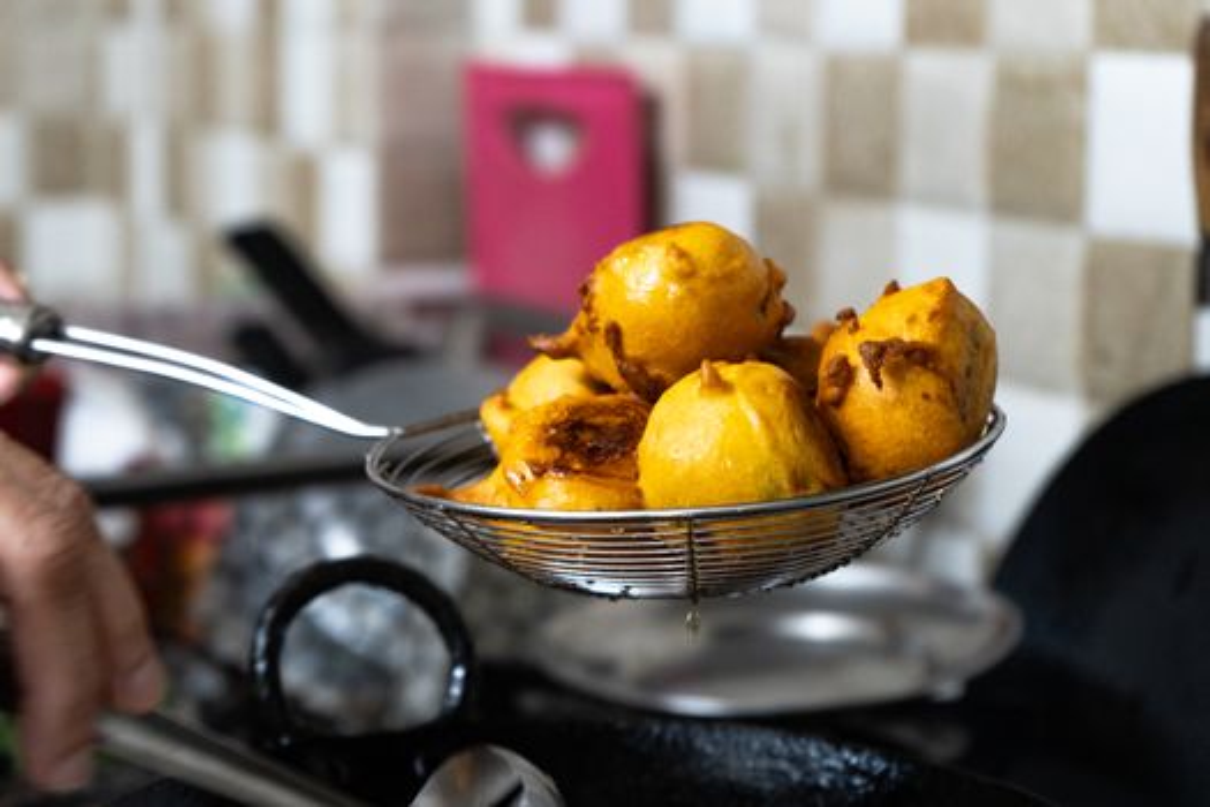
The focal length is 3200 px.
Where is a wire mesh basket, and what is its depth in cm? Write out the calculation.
Location: (662, 533)
Edge pixels: (372, 478), (929, 510)
Size in pixels = √((929 - 372)² + (510 - 478)²) = 558 px
Actual size ≈ 14.2 cm
Depth = focal length · actual size / size in pixels = 3200 · 14.2 / 558 = 81.4 cm
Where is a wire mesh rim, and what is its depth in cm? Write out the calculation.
Location: (676, 515)
Edge pixels: (381, 487), (999, 436)
Size in pixels = √((999 - 381)² + (487 - 436)²) = 620 px
Actual size ≈ 15.8 cm
Depth = focal length · actual size / size in pixels = 3200 · 15.8 / 620 = 81.5 cm
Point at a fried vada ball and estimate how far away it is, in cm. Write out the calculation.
Location: (674, 307)
Edge pixels: (538, 349), (784, 273)
Size in pixels = √((784 - 538)² + (349 - 273)²) = 257 px
Actual size ≈ 6.8 cm
Depth = focal length · actual size / size in pixels = 3200 · 6.8 / 257 = 84.7 cm
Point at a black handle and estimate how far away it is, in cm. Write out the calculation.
Location: (335, 579)
Edge pixels: (252, 653), (464, 623)
Size in pixels = √((464 - 252)² + (653 - 623)²) = 214 px
Actual size ≈ 6.3 cm
Depth = focal length · actual size / size in pixels = 3200 · 6.3 / 214 = 94.2 cm
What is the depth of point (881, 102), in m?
1.36
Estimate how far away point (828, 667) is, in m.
1.18
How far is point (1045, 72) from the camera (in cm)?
125.4
